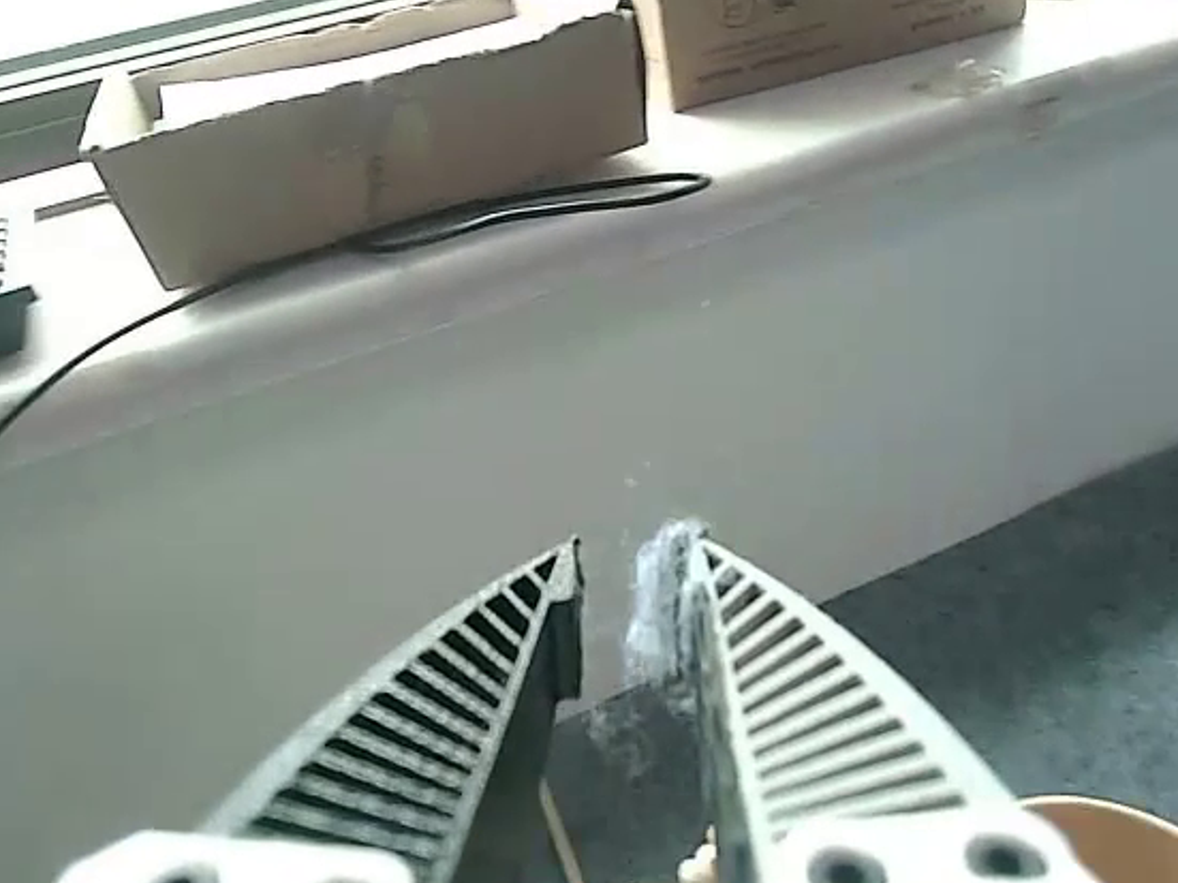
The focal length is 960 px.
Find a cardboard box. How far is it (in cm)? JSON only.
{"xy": [283, 146], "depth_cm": 30.8}
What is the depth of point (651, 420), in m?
0.42
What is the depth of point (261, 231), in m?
0.32
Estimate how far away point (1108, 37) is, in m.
0.42
